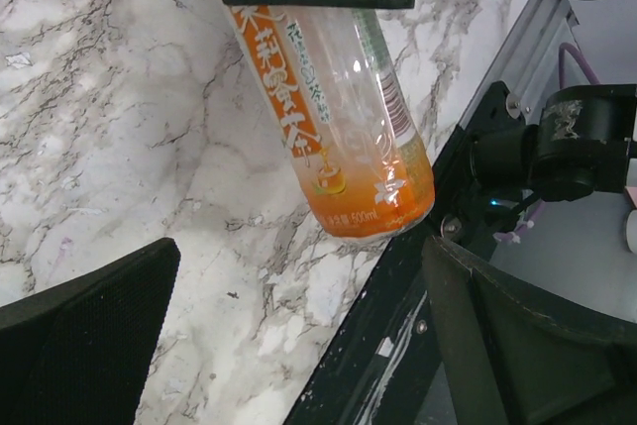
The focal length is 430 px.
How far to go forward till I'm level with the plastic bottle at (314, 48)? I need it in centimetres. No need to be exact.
About 8 cm
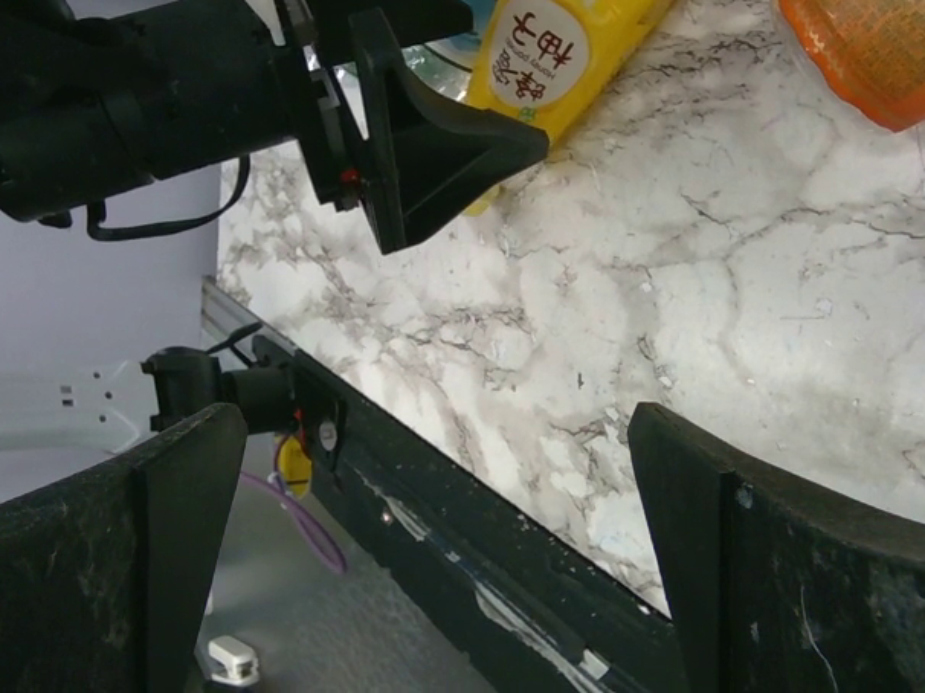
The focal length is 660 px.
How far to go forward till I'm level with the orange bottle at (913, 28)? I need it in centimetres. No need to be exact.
About 9 cm
